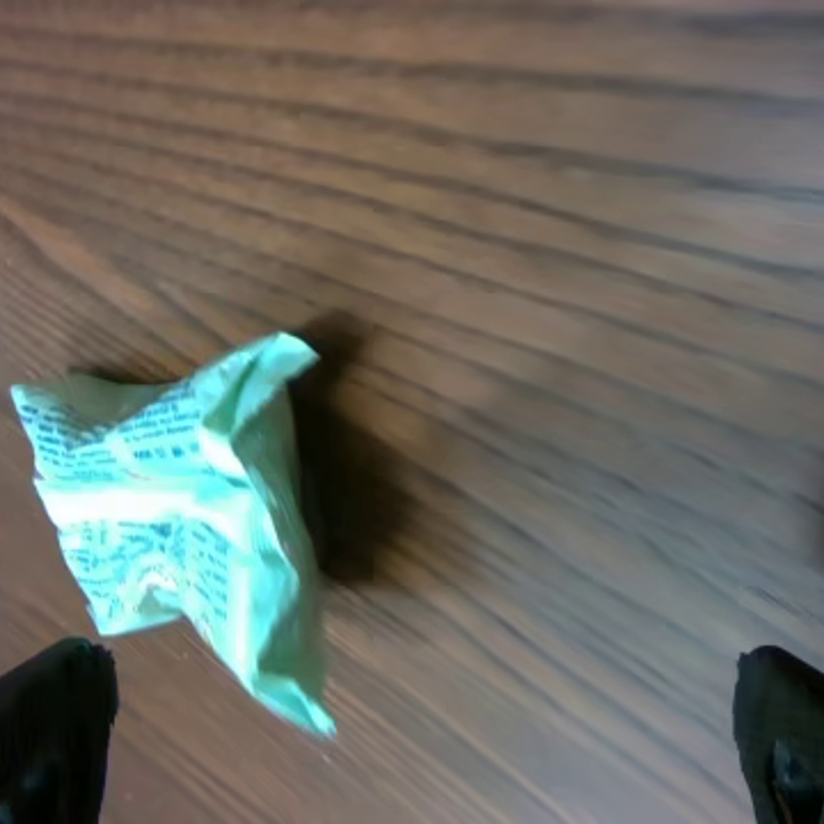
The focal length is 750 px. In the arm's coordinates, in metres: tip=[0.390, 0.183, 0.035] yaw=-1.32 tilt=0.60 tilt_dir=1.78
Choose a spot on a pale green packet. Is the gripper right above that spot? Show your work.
Pale green packet: at (163, 458)
Where the gripper would land: (585, 528)
Error right in the picture: about -0.079 m
Error up in the picture: about 0.002 m
Picture right, in the arm's axes = (cos(yaw), sin(yaw)) = (cos(-1.32), sin(-1.32)) = (0.248, -0.969)
Picture up, in the arm's axes = (-sin(yaw), cos(yaw)) = (0.969, 0.248)
Move = error right * picture right + error up * picture up = -0.079 * (0.248, -0.969) + 0.002 * (0.969, 0.248) = (-0.018, 0.077) m
Goal = tip + move = (0.390, 0.183) + (-0.018, 0.077) = (0.372, 0.260) m
Length of the move = sqrt((-0.018)^2 + 0.077^2) = 0.079 m
Lined up (within 0.02 m)? 0.079 >= 0.02, so no
